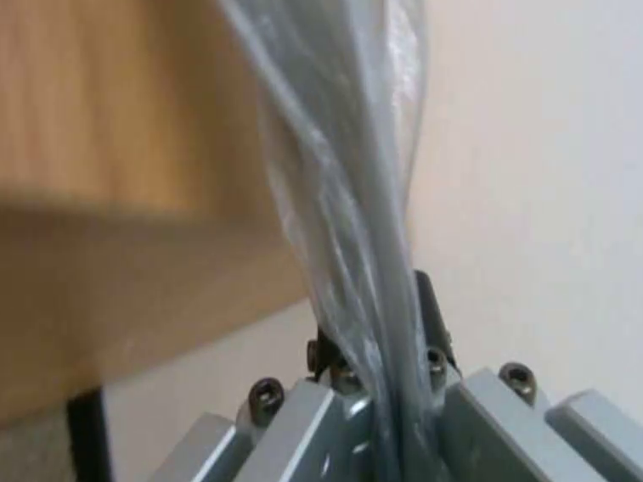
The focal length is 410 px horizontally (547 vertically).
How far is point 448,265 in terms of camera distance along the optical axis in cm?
34.9

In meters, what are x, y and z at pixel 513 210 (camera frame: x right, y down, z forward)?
(0.156, -0.018, 0.329)

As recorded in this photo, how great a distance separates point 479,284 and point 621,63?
0.544ft

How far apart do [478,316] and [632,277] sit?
0.112 meters

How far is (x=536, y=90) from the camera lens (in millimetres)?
324

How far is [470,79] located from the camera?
13.58 inches

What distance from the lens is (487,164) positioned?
0.338 meters

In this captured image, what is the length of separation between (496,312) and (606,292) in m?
0.080

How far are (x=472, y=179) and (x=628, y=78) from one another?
0.125 metres

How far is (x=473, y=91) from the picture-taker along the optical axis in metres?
0.344

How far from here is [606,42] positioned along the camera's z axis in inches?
11.96

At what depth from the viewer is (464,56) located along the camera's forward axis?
0.347 m

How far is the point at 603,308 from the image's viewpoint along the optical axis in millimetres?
302

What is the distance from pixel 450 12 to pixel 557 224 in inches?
6.39

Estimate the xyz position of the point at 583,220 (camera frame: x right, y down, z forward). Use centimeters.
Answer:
(20.2, -1.2, 30.9)

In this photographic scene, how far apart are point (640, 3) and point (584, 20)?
37 mm

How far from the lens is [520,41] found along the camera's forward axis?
329 mm

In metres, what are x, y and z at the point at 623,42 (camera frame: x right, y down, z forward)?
(0.229, -0.113, 0.299)
